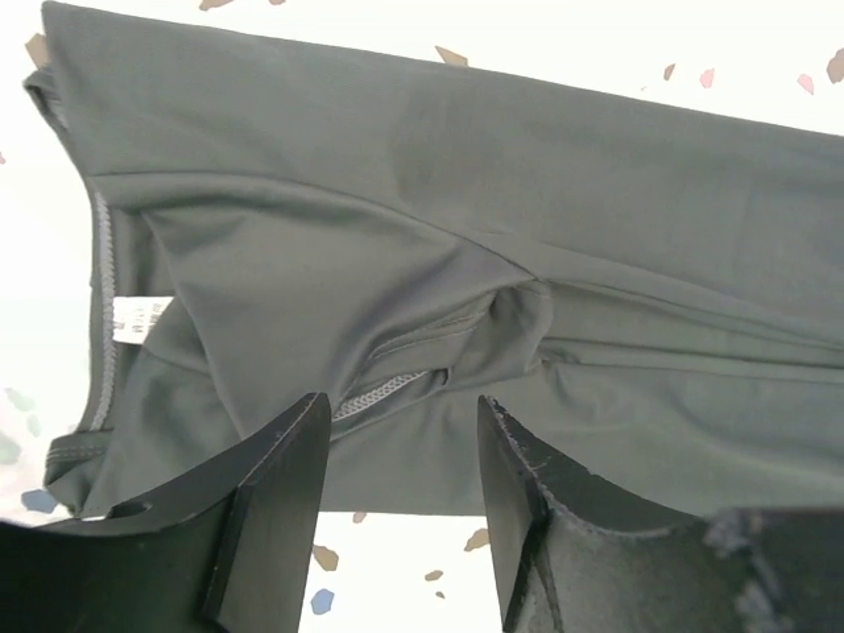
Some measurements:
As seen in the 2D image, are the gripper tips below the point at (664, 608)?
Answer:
No
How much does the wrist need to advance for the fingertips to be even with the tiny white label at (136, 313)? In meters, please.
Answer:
0.080m
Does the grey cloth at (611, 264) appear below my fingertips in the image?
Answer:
No
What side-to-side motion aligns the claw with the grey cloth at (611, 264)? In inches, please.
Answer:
Right: 4.0in
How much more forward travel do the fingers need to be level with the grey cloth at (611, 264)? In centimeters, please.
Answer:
11.3cm
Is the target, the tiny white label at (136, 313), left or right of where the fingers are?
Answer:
Left
